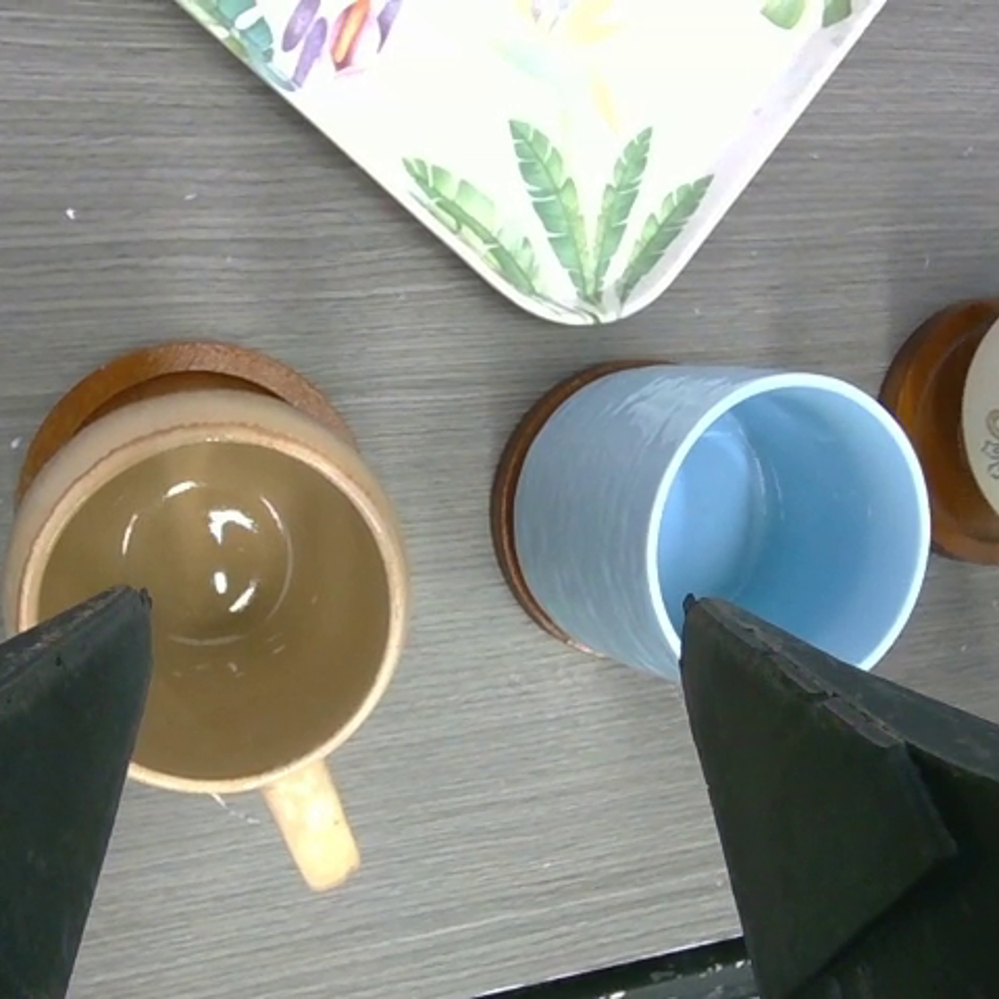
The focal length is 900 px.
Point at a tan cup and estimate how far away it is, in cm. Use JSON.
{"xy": [205, 498], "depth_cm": 27.7}
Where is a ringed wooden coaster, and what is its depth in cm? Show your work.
Pixel: (977, 540)
Opposite edges: (945, 308), (968, 561)
Size in pixels = √((968 − 945)² + (561 − 308)²) = 254 px
True size ≈ 10.2 cm
Distance from the camera = focal length × true size ÷ size in pixels = 900 × 10.2 ÷ 254 = 36.1 cm
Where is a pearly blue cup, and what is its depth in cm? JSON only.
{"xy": [719, 479], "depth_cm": 32.7}
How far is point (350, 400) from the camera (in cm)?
30.4
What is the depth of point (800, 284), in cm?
34.4
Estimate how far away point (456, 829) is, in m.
0.327
